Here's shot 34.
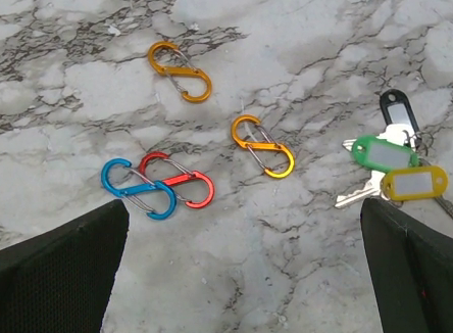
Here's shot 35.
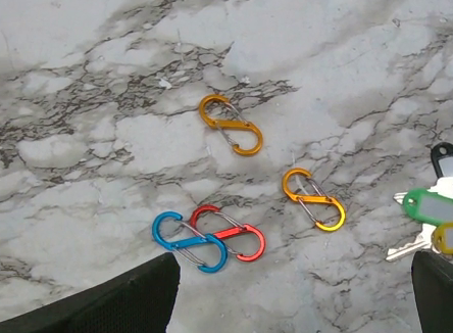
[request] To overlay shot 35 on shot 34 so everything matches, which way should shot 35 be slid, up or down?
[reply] Up.
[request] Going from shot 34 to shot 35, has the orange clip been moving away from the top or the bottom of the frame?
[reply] The top.
